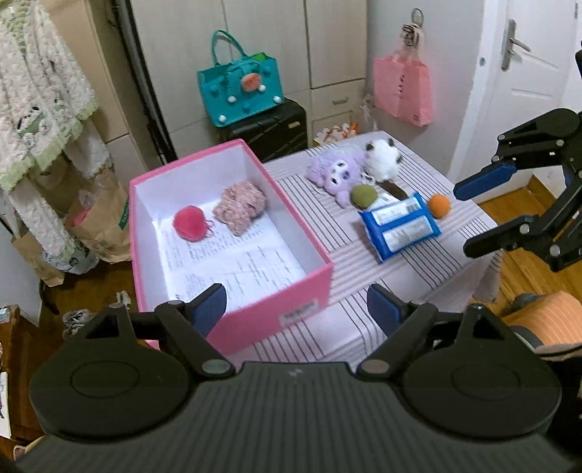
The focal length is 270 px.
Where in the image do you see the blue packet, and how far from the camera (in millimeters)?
(400, 227), 397 millimeters

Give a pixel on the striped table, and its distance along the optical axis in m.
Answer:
[367, 269], 0.386 m

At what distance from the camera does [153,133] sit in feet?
3.972

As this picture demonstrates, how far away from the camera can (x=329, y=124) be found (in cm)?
141.8

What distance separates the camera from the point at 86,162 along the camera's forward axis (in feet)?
2.962

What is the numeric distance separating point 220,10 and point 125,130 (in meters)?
0.674

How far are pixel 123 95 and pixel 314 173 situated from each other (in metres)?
1.038

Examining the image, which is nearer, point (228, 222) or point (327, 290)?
point (327, 290)

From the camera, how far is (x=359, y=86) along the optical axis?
1317mm

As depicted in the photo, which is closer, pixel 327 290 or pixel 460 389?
pixel 460 389

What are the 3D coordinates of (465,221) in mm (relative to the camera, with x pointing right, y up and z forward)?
(320, 7, 432)

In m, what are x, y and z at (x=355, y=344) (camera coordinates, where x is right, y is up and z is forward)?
(0.078, -0.151, 0.313)

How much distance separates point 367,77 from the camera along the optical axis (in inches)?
50.37

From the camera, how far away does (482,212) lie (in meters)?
0.444

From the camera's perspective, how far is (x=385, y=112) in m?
1.250

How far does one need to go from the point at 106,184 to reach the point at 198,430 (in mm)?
1204

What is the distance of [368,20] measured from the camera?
105.3cm

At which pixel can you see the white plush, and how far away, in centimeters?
(382, 160), 47.7 centimeters

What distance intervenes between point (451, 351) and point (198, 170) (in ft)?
1.471
